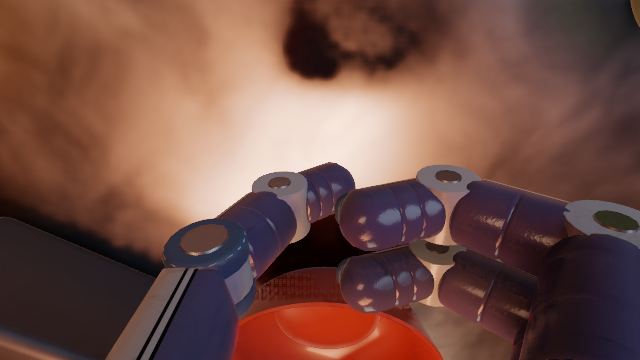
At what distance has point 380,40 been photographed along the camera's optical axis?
0.169 meters

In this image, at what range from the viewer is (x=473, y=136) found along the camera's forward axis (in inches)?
7.53

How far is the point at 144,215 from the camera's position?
227 millimetres

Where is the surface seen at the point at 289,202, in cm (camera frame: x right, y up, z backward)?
(-0.9, -0.7, -10.5)

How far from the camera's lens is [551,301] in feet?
0.176

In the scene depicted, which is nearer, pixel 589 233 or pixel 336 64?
pixel 589 233

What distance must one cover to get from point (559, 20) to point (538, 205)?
13.8cm

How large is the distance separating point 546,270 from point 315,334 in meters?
0.237

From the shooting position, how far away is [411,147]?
0.643 ft

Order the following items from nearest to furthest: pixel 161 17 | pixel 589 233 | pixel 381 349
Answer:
pixel 589 233
pixel 161 17
pixel 381 349

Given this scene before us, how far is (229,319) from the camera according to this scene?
2.74 inches

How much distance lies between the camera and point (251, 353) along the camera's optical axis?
25.5 centimetres

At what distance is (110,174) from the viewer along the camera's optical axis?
0.698ft

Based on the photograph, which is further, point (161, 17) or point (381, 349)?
point (381, 349)

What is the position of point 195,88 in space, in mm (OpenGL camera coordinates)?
(-68, 50, -184)

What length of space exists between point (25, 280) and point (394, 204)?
0.780 feet

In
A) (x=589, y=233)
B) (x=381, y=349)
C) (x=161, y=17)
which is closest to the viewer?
(x=589, y=233)

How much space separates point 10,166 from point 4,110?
39 mm

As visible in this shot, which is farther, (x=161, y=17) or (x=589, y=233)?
(x=161, y=17)

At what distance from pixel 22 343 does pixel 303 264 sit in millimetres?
164

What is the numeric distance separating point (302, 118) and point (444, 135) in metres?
0.082

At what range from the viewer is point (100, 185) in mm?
217

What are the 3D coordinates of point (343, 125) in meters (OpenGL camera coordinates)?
(0.013, 0.031, -0.191)
